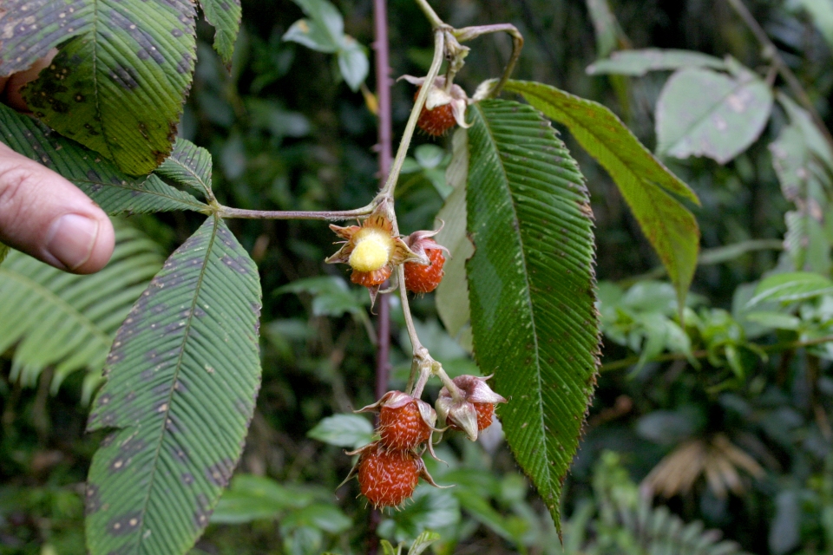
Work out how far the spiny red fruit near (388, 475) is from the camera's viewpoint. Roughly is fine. 20 cm.
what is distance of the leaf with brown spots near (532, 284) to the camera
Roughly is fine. 21 cm.
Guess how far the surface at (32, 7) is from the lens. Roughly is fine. 16 cm.
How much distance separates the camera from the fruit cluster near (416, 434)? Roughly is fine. 19 cm.
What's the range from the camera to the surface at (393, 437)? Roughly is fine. 19 cm.
